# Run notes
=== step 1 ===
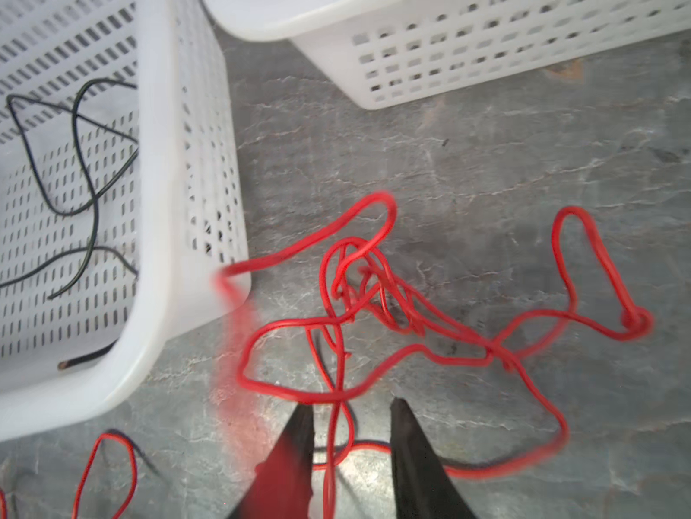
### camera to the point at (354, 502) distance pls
6.4 in from the camera.

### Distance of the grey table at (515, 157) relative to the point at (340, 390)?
Straight line: 6.4 in.

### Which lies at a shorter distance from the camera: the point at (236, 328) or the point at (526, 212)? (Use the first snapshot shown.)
The point at (526, 212) is in front.

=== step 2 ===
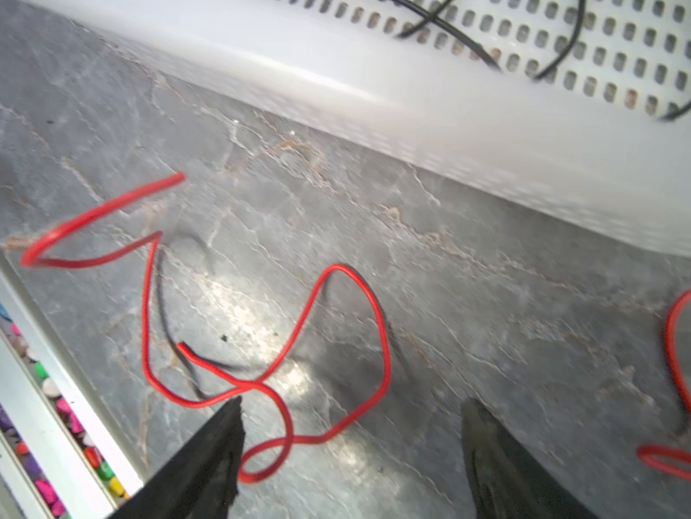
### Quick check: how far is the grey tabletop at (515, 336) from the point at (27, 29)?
Roughly 13.3 in in a straight line.

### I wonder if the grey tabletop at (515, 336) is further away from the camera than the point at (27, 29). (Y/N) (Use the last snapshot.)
N

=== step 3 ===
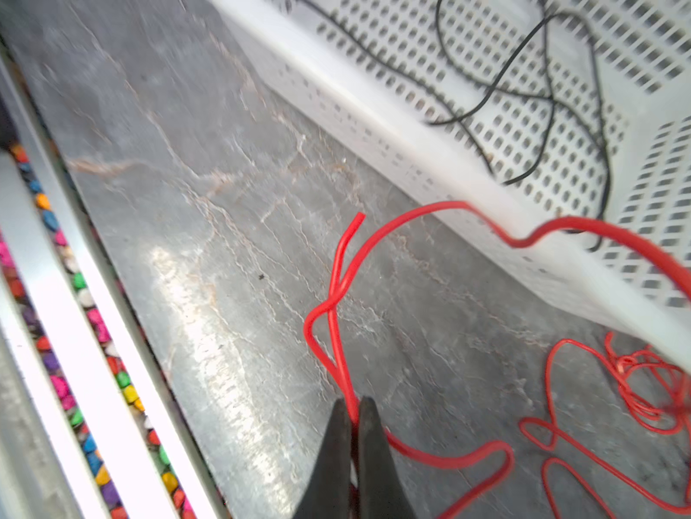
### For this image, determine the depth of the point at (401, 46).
Depth: 9.0 in.

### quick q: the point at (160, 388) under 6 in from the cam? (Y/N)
N

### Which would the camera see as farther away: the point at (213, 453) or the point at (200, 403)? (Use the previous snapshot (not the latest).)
The point at (200, 403) is further away.

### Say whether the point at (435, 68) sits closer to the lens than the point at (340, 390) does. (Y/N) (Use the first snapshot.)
Y

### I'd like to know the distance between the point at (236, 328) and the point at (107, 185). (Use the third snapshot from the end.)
~6.4 in

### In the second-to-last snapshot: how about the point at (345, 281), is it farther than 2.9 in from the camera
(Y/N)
Y

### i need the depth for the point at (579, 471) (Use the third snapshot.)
Approximately 7.9 in.

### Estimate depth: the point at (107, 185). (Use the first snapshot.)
The camera is 9.4 in from the point at (107, 185).

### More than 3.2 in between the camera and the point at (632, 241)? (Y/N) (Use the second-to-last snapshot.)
Y

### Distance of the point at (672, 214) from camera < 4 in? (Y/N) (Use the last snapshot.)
N

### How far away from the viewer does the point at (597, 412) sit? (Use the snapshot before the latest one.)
I'd say 5.1 in.

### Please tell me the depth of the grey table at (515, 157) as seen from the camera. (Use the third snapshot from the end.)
The grey table at (515, 157) sits about 6.4 in away.

